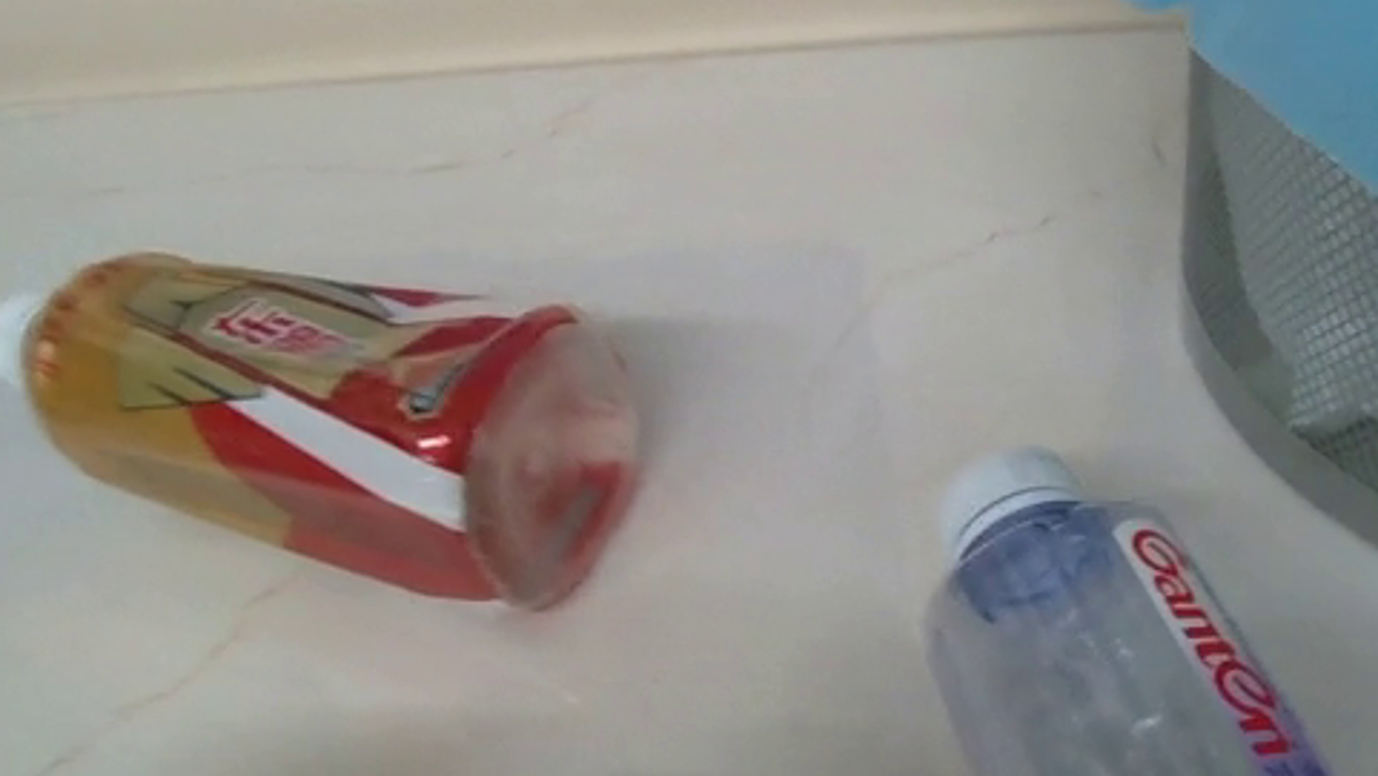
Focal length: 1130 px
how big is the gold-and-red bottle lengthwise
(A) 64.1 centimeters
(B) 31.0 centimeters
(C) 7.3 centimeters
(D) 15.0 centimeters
(D)
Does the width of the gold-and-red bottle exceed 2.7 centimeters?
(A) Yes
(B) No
(A)
